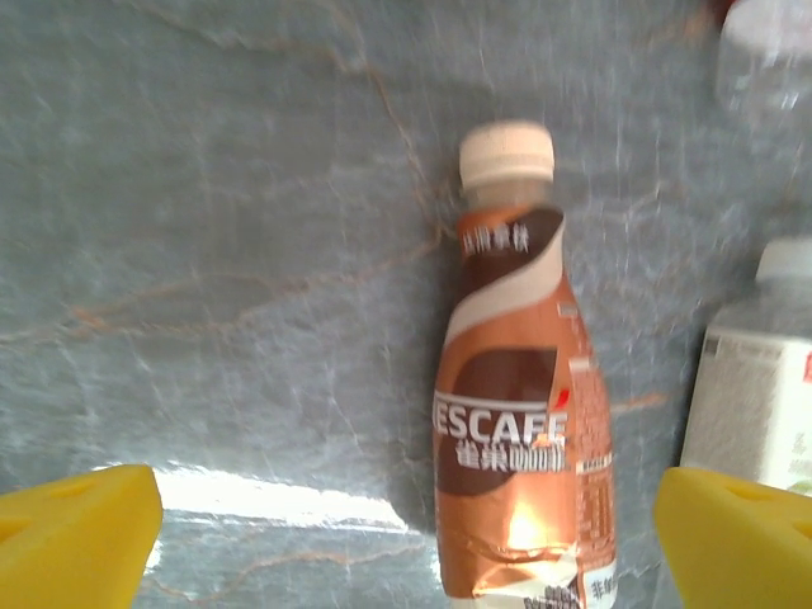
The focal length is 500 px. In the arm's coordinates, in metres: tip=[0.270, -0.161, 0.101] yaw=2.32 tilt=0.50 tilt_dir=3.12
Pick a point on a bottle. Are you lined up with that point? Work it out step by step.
Bottle: pixel (523, 421)
Spot straight below the gripper: (318, 379)
Gap right in the picture ~ 0.052 m
Gap up in the picture ~ -0.006 m
Picture right, in the arm's axes = (cos(yaw), sin(yaw)) = (cos(2.32), sin(2.32)) = (-0.681, 0.732)
Picture up, in the arm's axes = (-sin(yaw), cos(yaw)) = (-0.732, -0.681)
Move = gap right * picture right + gap up * picture up = 0.052 * (-0.681, 0.732) + (-0.006) * (-0.732, -0.681) = (-0.031, 0.042) m
New position = tip + move = (0.270, -0.161) + (-0.031, 0.042) = (0.239, -0.119) m
Distance to move = sqrt((-0.031)**2 + 0.042**2) = 0.052 m
Lined up (within 0.02 m)? 0.052 >= 0.02, so no
